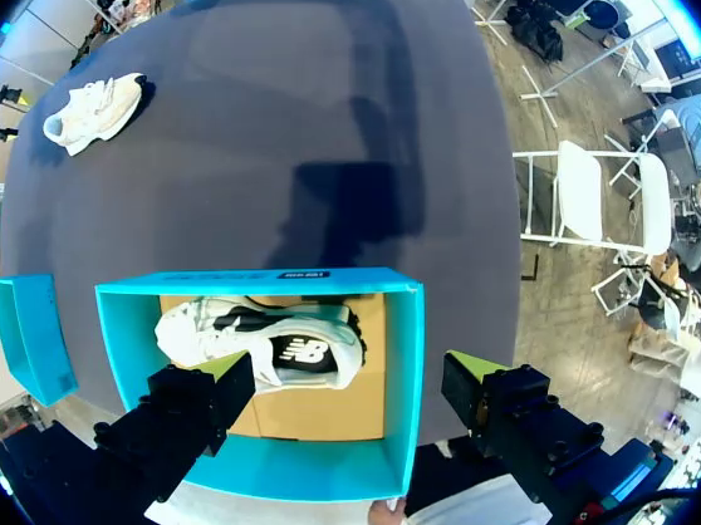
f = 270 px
The z-distance from the camera to the spot at 554,295 is 125 centimetres.
Seen from the camera, the spot at 288,141 lies at a depth of 35 centimetres.
The camera's distance to the spot at 480,57 comes out to 35 centimetres.
From the lens, the spot at 446,205 is about 37 centimetres away.
The range from the camera to the spot at 378,446 is 36 centimetres.
